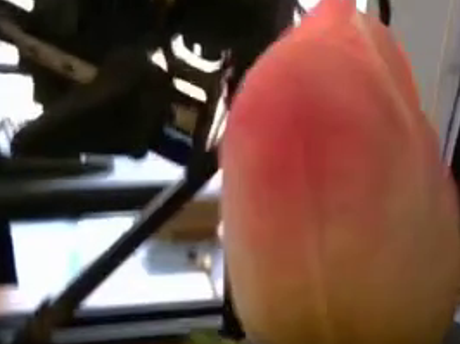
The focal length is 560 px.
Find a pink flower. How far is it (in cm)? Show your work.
Position in the image: (343, 192)
Edge pixels: (222, 205), (447, 168)
Apparent span = sqrt((447 - 222)**2 + (205 - 168)**2) = 228 px
Physical span ~ 3.3 cm
Distance = focal length * physical span / apparent span = 560 * 3.3 / 228 = 8.1 cm
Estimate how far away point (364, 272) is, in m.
0.08
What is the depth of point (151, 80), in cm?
28.3
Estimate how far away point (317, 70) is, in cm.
7.7
